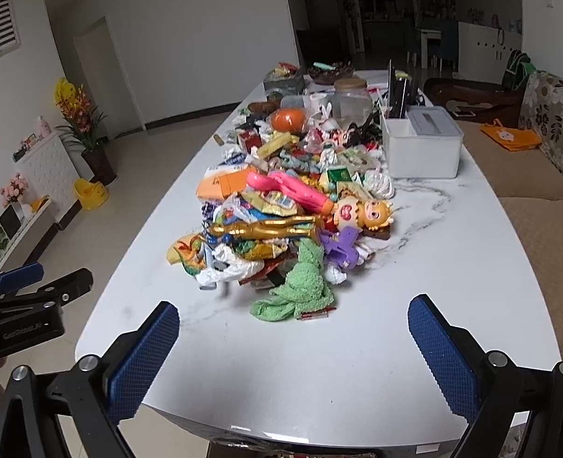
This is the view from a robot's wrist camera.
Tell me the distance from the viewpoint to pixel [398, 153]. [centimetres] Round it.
52 cm
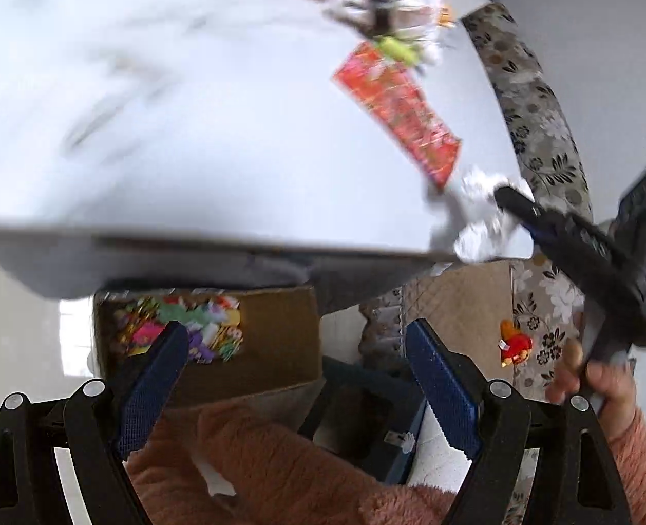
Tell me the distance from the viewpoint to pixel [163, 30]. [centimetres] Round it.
14 cm
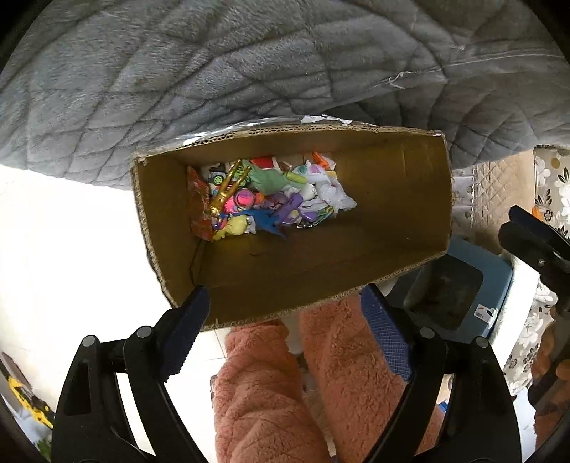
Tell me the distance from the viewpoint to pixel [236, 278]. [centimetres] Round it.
30 cm
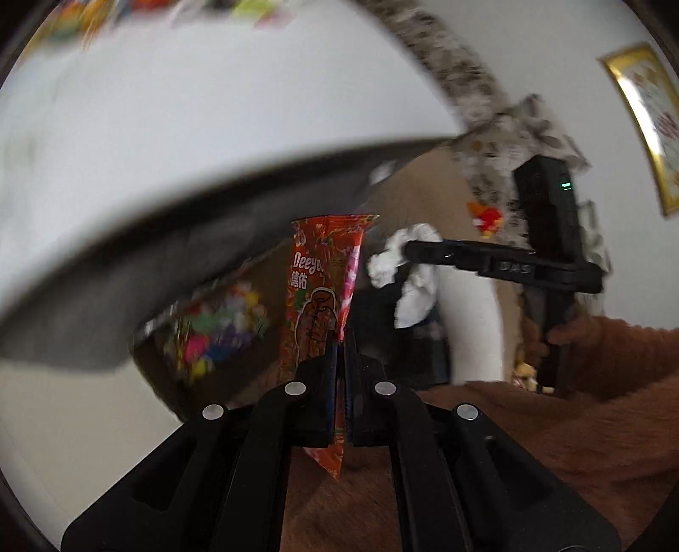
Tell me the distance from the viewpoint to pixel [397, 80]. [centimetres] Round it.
26 cm
